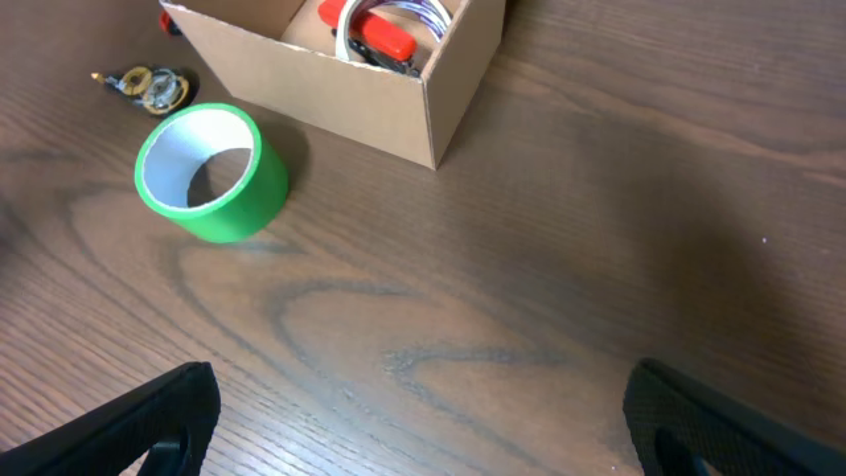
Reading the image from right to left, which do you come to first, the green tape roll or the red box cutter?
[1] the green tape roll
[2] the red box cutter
[2] the red box cutter
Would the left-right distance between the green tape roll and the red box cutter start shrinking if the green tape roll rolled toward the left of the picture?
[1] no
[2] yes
[1] no
